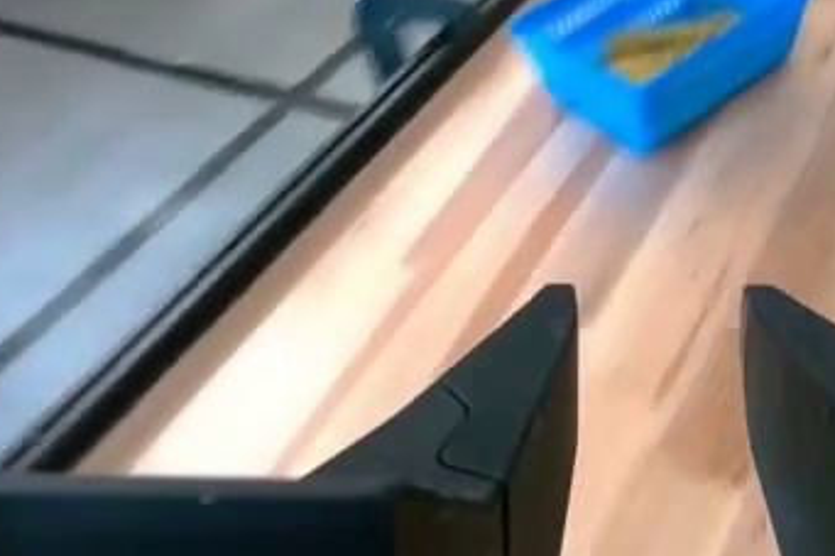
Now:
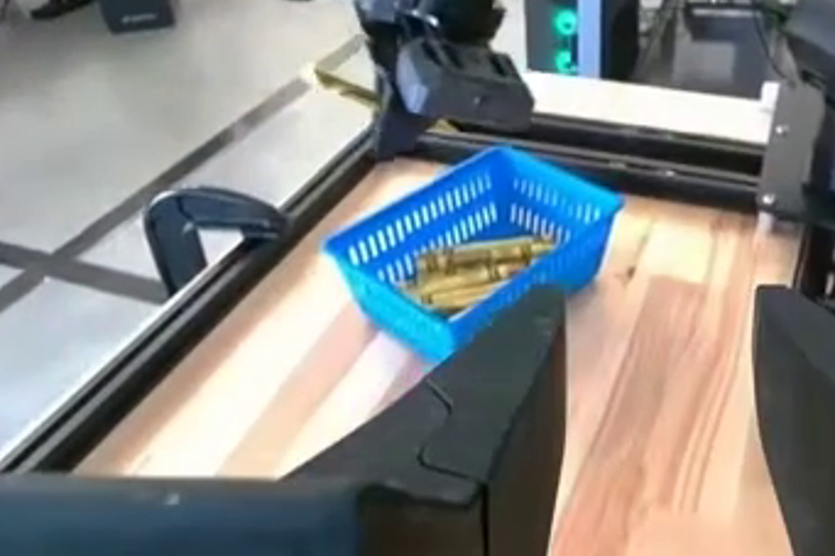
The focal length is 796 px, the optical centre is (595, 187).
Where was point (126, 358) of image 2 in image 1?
[344, 133]
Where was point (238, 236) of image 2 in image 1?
[434, 28]
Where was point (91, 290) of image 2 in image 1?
[325, 121]
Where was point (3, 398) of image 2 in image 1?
hidden
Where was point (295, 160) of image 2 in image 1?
out of view
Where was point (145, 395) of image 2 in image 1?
[363, 165]
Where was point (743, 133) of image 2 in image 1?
out of view
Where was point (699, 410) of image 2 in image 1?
out of view
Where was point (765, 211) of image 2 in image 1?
out of view
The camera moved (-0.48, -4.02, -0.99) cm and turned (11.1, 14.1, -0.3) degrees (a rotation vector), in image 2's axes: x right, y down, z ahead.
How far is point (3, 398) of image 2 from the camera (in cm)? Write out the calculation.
In image 1: hidden, so can't triangulate
Depth by eye: about 156.0 cm
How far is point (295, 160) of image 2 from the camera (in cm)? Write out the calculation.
In image 1: out of view, so can't triangulate
Depth by eye: about 234.1 cm
